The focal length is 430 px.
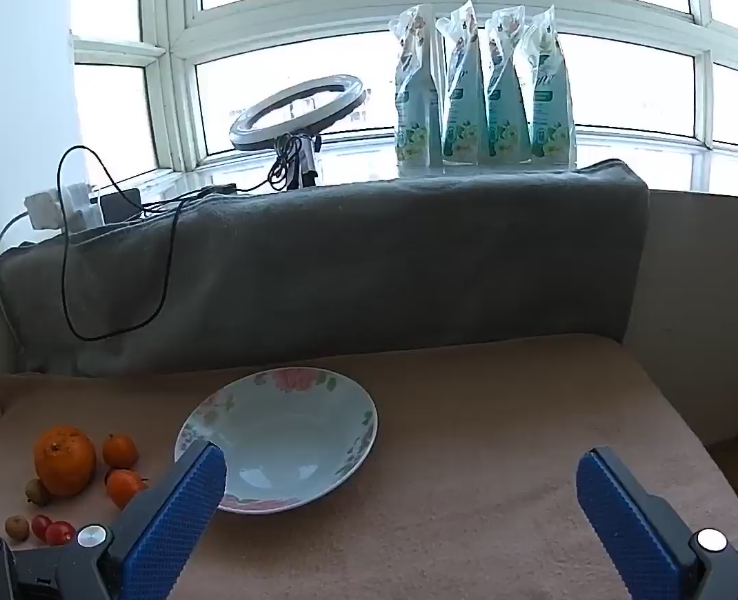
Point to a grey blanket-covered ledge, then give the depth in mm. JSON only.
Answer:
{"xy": [325, 264], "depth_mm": 404}

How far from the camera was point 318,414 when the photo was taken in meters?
0.38

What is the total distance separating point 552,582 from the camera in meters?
0.20

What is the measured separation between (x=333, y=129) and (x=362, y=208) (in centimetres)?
82.8

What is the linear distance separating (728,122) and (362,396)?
1.52m

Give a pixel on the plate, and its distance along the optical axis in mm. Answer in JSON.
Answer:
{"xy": [277, 436], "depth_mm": 368}

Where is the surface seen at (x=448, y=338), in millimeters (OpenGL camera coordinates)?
(85, -41, -448)

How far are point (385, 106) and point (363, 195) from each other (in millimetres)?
825

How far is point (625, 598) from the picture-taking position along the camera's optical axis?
17.8cm

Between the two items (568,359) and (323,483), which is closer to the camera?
(323,483)

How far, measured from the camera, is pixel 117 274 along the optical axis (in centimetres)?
41.0

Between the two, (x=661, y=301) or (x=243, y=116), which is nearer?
(x=661, y=301)

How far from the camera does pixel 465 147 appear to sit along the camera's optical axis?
53.3 cm

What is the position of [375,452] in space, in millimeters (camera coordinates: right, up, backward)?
(4, -128, -342)

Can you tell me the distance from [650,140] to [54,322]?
1.46 m

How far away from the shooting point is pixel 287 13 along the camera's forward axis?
3.009 ft

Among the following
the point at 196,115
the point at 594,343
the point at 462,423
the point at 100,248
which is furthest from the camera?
the point at 196,115

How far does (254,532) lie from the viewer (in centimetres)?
27.8

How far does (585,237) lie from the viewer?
1.266ft
